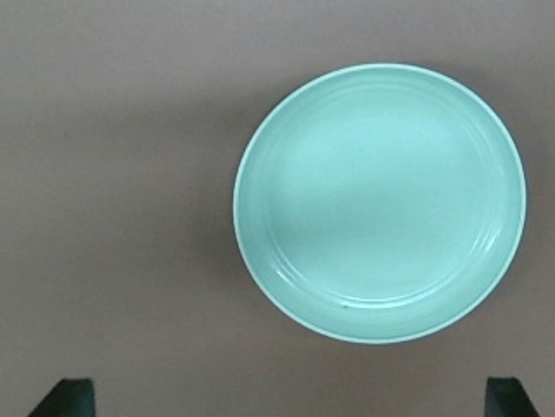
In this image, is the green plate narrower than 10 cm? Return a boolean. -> False
